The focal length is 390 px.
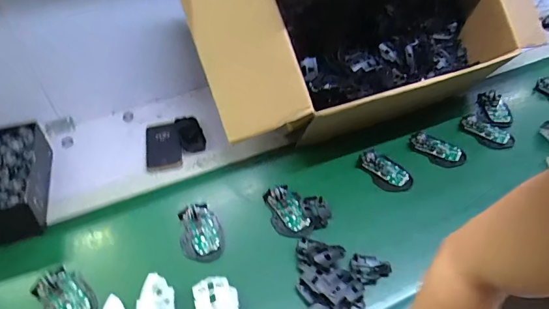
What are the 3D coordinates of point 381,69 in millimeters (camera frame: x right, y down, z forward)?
(224, -178, 818)

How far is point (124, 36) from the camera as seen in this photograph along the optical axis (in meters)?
0.894

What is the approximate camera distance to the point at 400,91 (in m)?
0.719

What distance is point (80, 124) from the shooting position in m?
0.916

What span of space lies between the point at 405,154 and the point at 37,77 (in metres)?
0.811

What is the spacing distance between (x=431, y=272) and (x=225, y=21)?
55.2 cm

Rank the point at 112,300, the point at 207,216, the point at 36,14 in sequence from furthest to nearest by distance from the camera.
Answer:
the point at 36,14 → the point at 207,216 → the point at 112,300

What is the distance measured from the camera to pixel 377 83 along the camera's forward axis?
32.16 inches

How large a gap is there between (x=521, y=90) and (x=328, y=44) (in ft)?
1.614

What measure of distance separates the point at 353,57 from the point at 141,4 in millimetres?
481

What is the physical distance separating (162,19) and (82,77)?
0.227 meters

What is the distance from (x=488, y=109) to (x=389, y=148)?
27.7 centimetres

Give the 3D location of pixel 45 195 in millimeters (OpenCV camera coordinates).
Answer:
(-423, 75, 722)

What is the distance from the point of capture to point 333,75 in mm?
801

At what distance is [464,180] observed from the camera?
31.98 inches

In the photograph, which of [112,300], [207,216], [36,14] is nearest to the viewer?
[112,300]

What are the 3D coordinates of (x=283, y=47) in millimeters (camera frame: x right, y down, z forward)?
(16, -190, 691)

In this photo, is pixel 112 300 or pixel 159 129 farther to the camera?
pixel 159 129

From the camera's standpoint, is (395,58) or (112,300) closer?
(112,300)

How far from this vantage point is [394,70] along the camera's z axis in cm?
82.6

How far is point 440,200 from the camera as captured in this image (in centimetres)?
82.2

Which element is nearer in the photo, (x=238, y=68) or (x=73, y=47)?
(x=238, y=68)

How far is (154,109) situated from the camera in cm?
96.1
